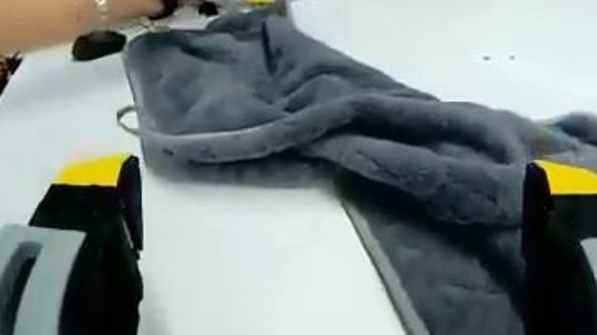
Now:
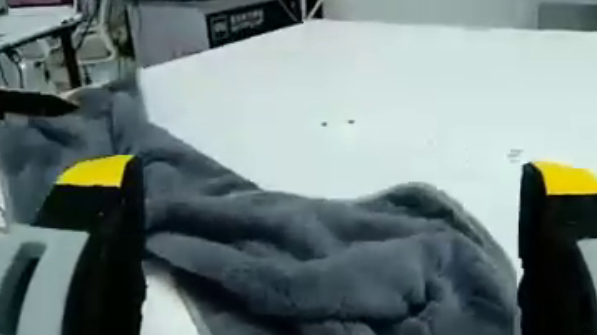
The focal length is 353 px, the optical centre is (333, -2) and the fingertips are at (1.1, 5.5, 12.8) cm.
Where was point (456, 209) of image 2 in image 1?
out of view
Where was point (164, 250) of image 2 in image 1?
[342, 154]
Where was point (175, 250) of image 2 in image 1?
[356, 153]
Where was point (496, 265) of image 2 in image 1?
out of view
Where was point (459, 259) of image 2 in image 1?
out of view
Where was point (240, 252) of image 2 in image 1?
[435, 153]
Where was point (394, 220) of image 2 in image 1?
[570, 141]
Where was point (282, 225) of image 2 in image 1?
[481, 128]
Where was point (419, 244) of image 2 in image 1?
out of view
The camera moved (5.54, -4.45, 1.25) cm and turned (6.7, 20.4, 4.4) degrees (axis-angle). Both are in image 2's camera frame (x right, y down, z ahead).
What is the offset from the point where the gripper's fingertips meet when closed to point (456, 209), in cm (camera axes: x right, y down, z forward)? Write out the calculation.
In image 1: out of view, so can't triangulate
Depth by eye ~ 22.5 cm
Right of the camera ~ 9.5 cm
Down from the camera ~ 16.3 cm
From the fingertips = (right, down, depth) - fingertips = (9.5, 16.3, 22.5) - (1.1, 5.5, 12.8) = (8.4, 10.8, 9.7) cm
Between the fingers? no
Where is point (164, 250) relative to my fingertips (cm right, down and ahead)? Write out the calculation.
In image 1: (342, 154)
Lens distortion: too large to triangulate
Depth by eye ~ 16.5 cm
Right of the camera ~ -10.9 cm
Down from the camera ~ 16.3 cm
From the fingertips = (right, down, depth) - fingertips = (-10.9, 16.3, 16.5) - (1.1, 5.5, 12.8) = (-12.0, 10.8, 3.7) cm
Between the fingers? no
